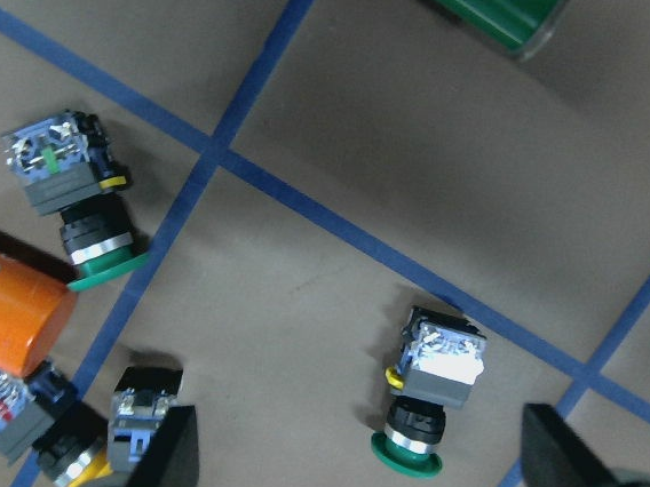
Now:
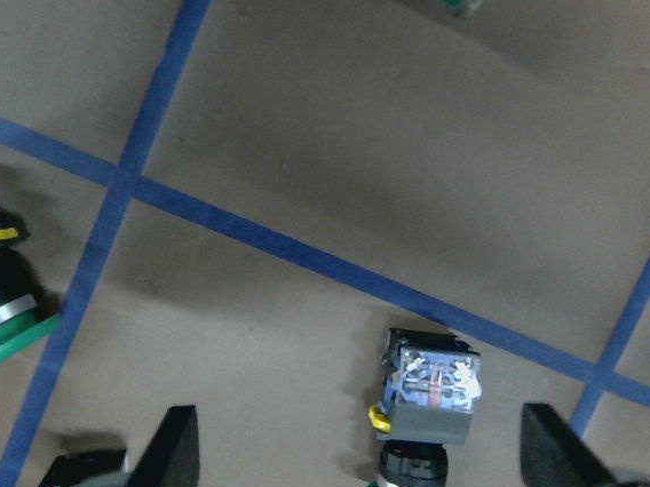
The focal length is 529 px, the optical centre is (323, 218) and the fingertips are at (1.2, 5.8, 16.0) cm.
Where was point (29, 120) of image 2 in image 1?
[145, 89]
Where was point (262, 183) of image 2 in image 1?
[326, 169]
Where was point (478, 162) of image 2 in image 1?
[511, 177]
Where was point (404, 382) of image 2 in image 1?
[420, 350]
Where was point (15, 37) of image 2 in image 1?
[144, 19]
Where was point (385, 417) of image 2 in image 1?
[399, 377]
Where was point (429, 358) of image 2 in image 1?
[444, 334]
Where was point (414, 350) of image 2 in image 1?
[432, 326]
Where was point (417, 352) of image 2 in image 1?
[434, 328]
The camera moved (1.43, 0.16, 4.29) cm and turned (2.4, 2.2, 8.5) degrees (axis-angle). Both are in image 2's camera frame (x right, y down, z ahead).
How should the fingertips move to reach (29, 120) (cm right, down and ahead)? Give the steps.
Match in image 1: (145, 89)
Lens distortion: small
Without the rotation = (145, 89) rotated by (-2.4, -2.2, -8.5) degrees = (108, 140)
Disparity in x = 108 − 29 = 79 px
Pixels from centre = 108 − 323 = -215 px
Depth = (focal length × move right − pixels from centre × move ahead) ÷ disparity = (529 × 1.43 − (-215) × 4.29) ÷ 79 = (756.47 − (-922.35)) ÷ 79 = 1678.82 ÷ 79 = 21.3 cm
Right of the camera = (x − centre x) × depth ÷ focal length = (29 − 323) × 21.3 ÷ 529 = -11.8 cm
Down from the camera = (y − centre y) × depth ÷ focal length = (120 − 218) × 21.3 ÷ 529 = -3.9 cm
From the fingertips = (right, down, depth) − fingertips = (-11.8, -3.9, 21.3) − (1.2, 5.8, 16.0) = (-13.0, -9.7, 5.3) cm
Would closing now pinch that exact spot? no
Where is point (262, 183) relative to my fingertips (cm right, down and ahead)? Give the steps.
Match in image 1: (326, 169)
Lens distortion: small
Without the rotation = (326, 169) rotated by (-2.4, -2.2, -8.5) degrees = (300, 193)
Disparity in x = 300 − 262 = 38 px
Pixels from centre = 300 − 323 = -23 px
Depth = (focal length × move right − pixels from centre × move ahead) ÷ disparity = (529 × 1.43 − (-23) × 4.29) ÷ 38 = (756.47 − (-98.67)) ÷ 38 = 855.14 ÷ 38 = 22.5 cm
Right of the camera = (x − centre x) × depth ÷ focal length = (262 − 323) × 22.5 ÷ 529 = -2.6 cm
Down from the camera = (y − centre y) × depth ÷ focal length = (183 − 218) × 22.5 ÷ 529 = -1.5 cm
From the fingertips = (right, down, depth) − fingertips = (-2.6, -1.5, 22.5) − (1.2, 5.8, 16.0) = (-3.8, -7.3, 6.5) cm
Would closing now pinch that exact spot? no
